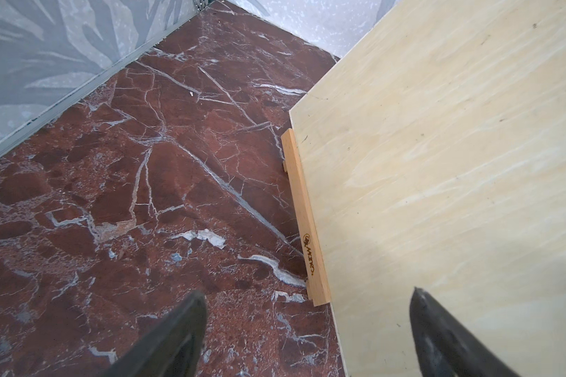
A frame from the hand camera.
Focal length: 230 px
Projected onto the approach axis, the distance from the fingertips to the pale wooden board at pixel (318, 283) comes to 3.6 in.
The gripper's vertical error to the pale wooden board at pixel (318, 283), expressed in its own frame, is 4.1 in down.
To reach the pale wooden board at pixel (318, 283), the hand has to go right.
